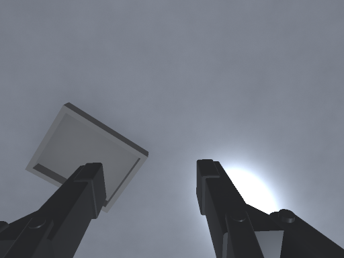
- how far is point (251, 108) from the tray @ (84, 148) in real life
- About 8.1 in
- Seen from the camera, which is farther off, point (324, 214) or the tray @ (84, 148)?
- Point (324, 214)
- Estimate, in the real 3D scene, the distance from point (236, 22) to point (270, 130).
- About 5.3 in
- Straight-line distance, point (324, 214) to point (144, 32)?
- About 13.6 in
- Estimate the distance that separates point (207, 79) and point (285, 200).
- About 8.0 in
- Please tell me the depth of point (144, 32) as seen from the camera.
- About 9.4 in
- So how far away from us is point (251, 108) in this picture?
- About 10.7 in
